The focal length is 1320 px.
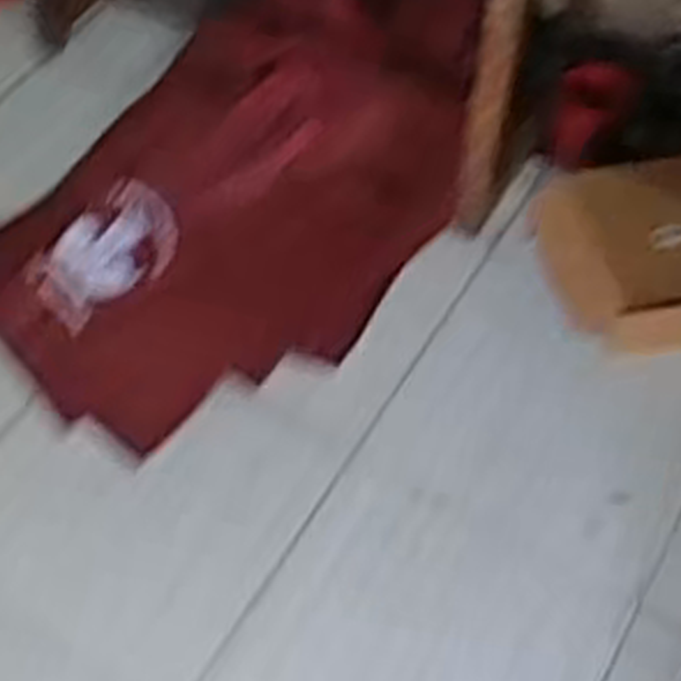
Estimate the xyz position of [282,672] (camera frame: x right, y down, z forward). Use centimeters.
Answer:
(-6.8, 39.1, 160.9)

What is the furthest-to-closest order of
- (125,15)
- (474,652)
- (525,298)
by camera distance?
1. (125,15)
2. (525,298)
3. (474,652)

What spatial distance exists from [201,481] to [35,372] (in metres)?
0.266

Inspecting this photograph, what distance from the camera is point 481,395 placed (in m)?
1.799

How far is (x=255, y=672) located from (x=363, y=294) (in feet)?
1.924

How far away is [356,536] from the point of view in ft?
5.685

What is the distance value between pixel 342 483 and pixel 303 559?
0.416 ft

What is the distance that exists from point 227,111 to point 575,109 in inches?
20.44

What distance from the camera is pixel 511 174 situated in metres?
1.881

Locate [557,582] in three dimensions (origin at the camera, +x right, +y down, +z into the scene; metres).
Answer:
(0.271, 0.301, 1.682)

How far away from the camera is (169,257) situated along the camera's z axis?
6.006 feet

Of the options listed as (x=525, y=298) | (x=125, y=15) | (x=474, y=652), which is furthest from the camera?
(x=125, y=15)

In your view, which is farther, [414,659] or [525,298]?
[525,298]

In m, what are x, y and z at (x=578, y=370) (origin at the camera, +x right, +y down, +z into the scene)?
(0.321, 0.040, 1.788)

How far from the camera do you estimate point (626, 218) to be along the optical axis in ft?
6.053

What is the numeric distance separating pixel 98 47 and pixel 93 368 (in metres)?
0.629

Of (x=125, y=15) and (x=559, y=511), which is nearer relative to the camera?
(x=559, y=511)

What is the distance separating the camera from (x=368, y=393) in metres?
1.821

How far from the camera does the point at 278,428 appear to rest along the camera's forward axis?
180.9cm

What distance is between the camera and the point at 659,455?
1.736 metres

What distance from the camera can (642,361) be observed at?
1.784 metres

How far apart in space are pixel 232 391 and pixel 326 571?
0.928 ft
